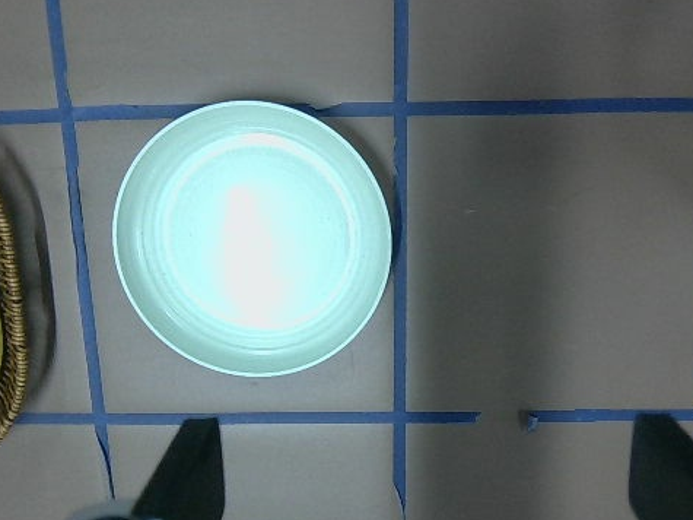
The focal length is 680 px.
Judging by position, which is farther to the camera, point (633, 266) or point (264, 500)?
point (264, 500)

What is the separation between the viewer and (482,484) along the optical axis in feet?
1.773

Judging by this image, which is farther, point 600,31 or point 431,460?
point 431,460

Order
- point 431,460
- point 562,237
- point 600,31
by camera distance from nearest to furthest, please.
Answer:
1. point 600,31
2. point 562,237
3. point 431,460

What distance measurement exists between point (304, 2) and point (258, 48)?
0.144 feet

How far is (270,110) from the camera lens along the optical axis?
465 mm

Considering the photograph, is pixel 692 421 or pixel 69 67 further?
pixel 692 421

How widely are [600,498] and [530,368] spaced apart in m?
0.129

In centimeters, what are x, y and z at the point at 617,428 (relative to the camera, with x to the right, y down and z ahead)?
(21.3, 13.2, 52.4)

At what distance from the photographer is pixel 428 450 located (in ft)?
1.757

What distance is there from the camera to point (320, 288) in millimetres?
503

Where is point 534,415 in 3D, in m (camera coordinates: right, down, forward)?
(0.147, 0.121, 0.524)

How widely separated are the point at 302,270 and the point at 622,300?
239 mm

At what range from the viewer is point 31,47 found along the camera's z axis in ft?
1.583

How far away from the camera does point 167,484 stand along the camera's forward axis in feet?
0.381

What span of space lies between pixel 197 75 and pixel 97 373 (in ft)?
0.787

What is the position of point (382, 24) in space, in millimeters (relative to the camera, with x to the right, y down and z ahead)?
(25, -160, 466)

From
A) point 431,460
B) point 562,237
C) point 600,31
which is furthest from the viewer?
point 431,460

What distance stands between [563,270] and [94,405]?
0.376 m

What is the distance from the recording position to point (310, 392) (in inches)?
20.83

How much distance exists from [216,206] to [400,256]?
13.7 centimetres

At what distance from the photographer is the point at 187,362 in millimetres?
529

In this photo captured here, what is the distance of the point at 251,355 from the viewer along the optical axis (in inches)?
20.23
